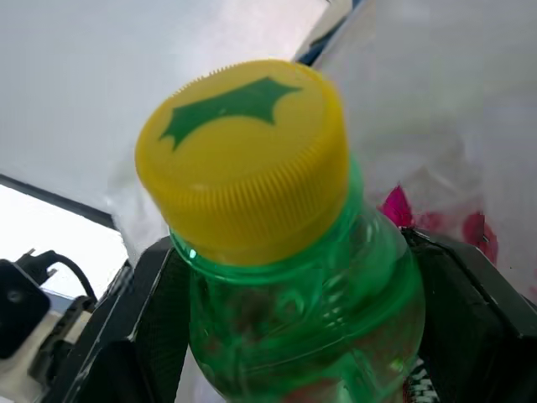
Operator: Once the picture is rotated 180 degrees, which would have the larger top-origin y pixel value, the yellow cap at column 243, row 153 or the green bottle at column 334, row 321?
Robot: the yellow cap
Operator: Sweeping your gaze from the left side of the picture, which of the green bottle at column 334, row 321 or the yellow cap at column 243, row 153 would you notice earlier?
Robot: the yellow cap
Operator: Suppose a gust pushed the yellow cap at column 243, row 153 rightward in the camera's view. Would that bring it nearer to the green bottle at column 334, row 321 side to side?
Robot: yes
